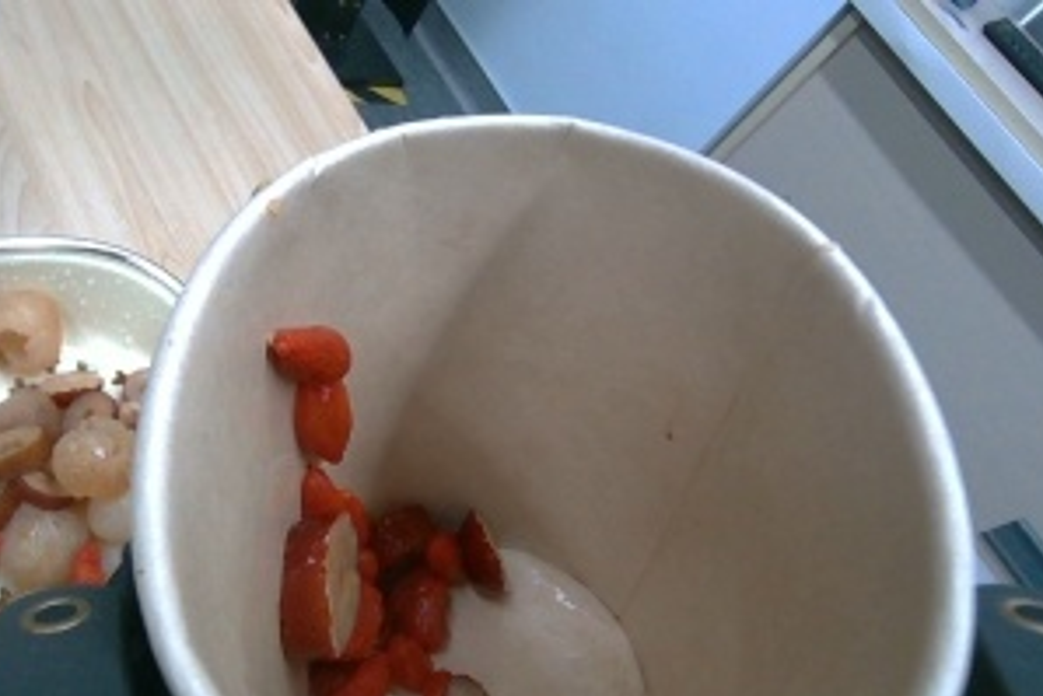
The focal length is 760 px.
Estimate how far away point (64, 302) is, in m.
0.229
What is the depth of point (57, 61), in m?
0.429
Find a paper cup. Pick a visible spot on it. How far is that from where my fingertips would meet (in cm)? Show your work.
Where the fingertips would meet: at (492, 463), depth ≈ 11.2 cm
Paper cup: at (638, 379), depth ≈ 11.6 cm
Ahead = object depth - fingertip depth = 11.6 - 11.2 = 0.4 cm
Right of the fingertips ≈ 2.3 cm
Down from the fingertips ≈ -1.3 cm
Total distance = sqrt(ahead^2 + right^2 + down^2) = sqrt(0.4^2 + 2.3^2 + (-1.3)^2) = 2.7 cm
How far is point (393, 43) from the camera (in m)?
1.753
